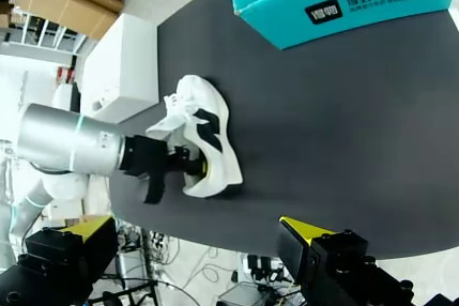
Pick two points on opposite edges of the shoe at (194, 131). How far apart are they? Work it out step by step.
Real size ~ 23.3 cm
Edges: (171, 94), (229, 186)
Size in pixels = sqrt((229 - 171)**2 + (186 - 94)**2) = 109 px
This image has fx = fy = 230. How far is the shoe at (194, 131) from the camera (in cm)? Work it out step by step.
Distance from the camera = focal length * real size / size in pixels = 230 * 23.3 / 109 = 49.2 cm
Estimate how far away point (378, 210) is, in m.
0.270
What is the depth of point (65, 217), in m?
3.241
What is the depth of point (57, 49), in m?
4.284
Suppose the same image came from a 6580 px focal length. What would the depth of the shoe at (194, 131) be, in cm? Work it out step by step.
Distance from the camera = focal length * real size / size in pixels = 6580 * 23.3 / 109 = 1406.6 cm
